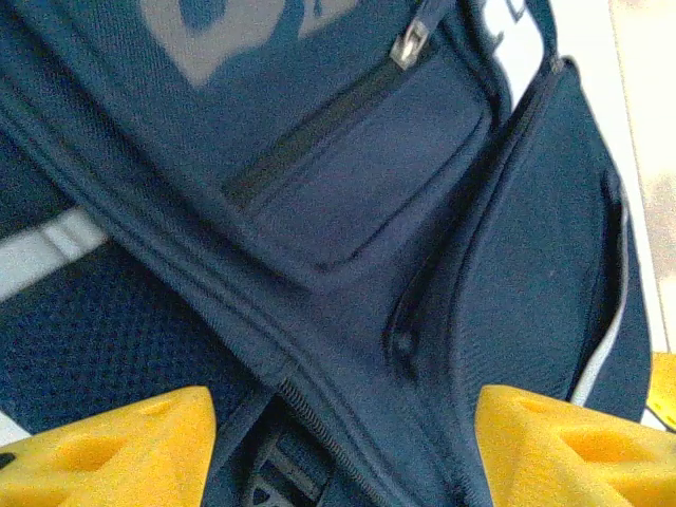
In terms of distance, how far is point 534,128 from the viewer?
19.3 cm

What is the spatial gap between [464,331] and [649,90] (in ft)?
1.878

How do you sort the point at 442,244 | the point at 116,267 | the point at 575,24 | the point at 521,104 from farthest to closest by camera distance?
the point at 575,24 > the point at 521,104 > the point at 442,244 > the point at 116,267

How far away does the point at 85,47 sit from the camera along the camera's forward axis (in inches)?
3.53

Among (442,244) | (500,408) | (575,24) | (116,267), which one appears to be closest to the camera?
(500,408)

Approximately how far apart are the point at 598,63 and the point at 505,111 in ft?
1.265

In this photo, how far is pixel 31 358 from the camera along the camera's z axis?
9.6 centimetres

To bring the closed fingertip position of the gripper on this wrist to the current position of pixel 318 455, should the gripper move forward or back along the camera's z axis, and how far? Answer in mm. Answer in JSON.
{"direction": "forward", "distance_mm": 36}

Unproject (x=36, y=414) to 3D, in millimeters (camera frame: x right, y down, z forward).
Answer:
(-71, 38, 97)

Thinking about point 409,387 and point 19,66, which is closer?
point 19,66

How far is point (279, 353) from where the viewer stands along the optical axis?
0.105 metres

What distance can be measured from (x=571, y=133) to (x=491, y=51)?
3.15 inches

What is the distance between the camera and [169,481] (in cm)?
7.2

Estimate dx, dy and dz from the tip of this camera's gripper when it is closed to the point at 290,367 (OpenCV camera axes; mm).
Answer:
(-14, -5, 13)

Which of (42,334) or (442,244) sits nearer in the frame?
(42,334)

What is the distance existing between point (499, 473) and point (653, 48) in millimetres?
633

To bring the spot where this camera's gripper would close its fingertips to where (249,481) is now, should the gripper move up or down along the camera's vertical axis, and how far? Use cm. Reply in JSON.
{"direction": "down", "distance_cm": 3.1}

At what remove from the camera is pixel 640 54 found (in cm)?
52.0

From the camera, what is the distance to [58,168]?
8.9 centimetres

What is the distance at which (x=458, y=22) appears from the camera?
0.169 m

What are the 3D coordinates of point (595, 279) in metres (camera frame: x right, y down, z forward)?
(0.138, 0.014, 0.222)

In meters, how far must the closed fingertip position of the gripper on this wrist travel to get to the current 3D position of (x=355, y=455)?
0.036

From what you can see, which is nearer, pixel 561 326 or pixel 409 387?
pixel 409 387

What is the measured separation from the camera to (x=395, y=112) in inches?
5.49

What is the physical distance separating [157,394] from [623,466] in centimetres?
9.9

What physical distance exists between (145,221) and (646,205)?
64.5 cm

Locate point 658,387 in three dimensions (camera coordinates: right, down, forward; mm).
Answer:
(230, 97, 296)
